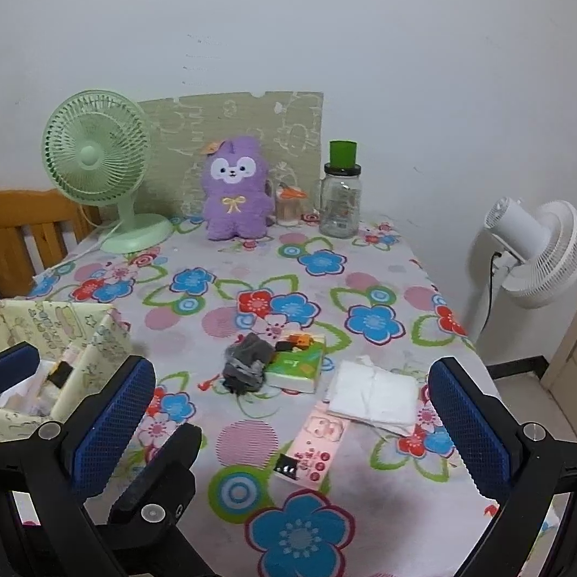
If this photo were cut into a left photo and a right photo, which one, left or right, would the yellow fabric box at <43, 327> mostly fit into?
left
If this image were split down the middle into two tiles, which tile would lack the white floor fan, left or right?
left
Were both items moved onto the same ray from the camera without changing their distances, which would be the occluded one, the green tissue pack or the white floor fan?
the white floor fan
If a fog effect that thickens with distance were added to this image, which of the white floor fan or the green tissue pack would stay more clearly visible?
the green tissue pack
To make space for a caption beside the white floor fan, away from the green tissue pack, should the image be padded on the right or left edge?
right
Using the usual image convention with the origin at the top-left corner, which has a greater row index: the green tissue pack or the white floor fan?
the green tissue pack
